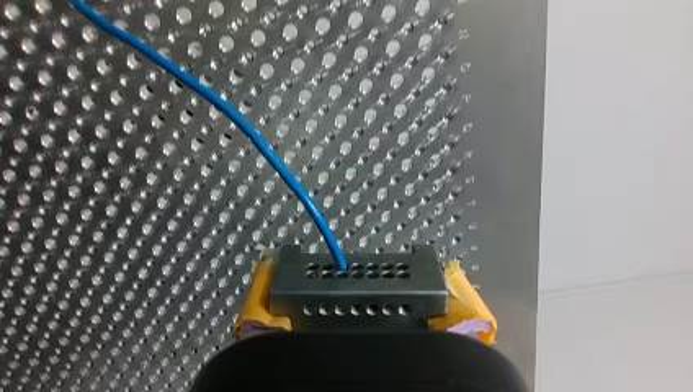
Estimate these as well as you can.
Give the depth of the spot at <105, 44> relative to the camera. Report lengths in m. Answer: I'd say 0.304 meters.
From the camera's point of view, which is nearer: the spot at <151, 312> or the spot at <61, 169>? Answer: The spot at <61, 169>, I think.
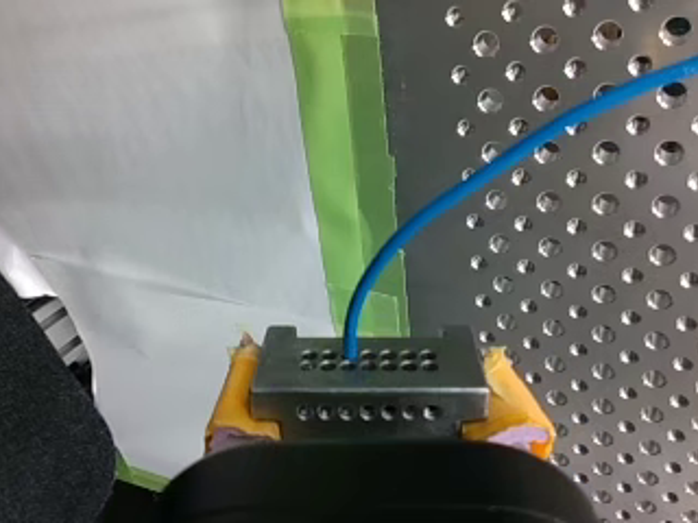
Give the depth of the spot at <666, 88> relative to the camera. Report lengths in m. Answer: I'd say 0.216 meters.
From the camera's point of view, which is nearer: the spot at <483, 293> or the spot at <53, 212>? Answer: The spot at <483, 293>, I think.
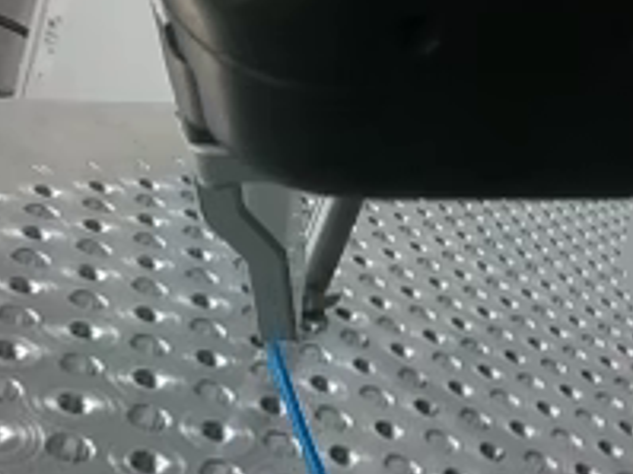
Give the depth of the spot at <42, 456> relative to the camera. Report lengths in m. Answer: I'd say 0.175 meters.
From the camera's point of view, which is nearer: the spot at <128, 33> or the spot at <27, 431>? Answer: The spot at <27, 431>, I think.
